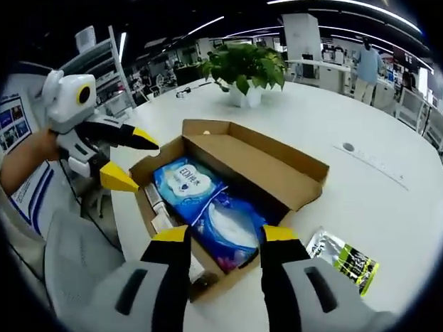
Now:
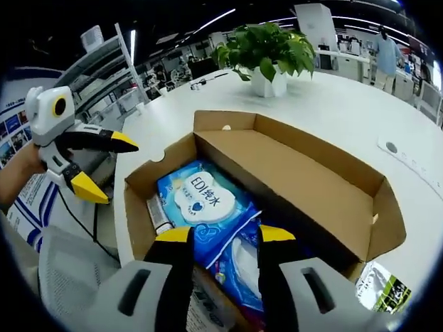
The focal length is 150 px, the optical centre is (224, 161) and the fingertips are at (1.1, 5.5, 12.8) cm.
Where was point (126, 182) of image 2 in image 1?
[130, 171]
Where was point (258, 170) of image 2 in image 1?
[230, 163]
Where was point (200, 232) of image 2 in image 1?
[187, 202]
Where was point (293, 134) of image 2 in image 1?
[257, 137]
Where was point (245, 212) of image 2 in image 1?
[217, 187]
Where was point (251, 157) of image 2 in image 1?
[222, 152]
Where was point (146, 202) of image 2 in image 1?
[144, 188]
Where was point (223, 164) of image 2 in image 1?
[204, 158]
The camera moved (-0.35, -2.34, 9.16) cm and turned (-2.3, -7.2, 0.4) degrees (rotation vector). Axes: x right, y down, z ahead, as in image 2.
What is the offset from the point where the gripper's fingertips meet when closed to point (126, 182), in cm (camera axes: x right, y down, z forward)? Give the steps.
In image 1: (130, 171)
Lens distortion: too large to triangulate
Depth ≈ 21.8 cm
Right of the camera ≈ -16.9 cm
Down from the camera ≈ 3.6 cm
From the fingertips = (right, down, depth) - fingertips = (-16.9, 3.6, 21.8) - (1.1, 5.5, 12.8) = (-18.0, -1.9, 9.0) cm
Is that point where the fingertips would close? no
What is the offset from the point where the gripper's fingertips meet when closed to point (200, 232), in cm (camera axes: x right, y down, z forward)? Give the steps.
In image 1: (187, 202)
Lens distortion: too large to triangulate
Depth ≈ 16.4 cm
Right of the camera ≈ -2.9 cm
Down from the camera ≈ 8.5 cm
From the fingertips = (right, down, depth) - fingertips = (-2.9, 8.5, 16.4) - (1.1, 5.5, 12.8) = (-4.0, 3.0, 3.6) cm
Is that point where the fingertips would close? no
